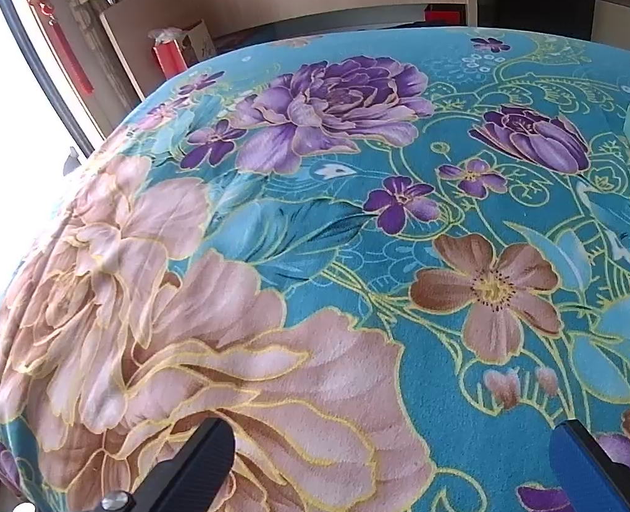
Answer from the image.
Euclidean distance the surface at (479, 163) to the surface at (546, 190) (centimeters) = 5.0
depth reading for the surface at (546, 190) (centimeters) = 20.6
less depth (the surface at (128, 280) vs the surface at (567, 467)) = surface at (567, 467)
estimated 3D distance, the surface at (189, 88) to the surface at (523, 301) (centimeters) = 49.0
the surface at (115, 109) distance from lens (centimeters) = 137.2
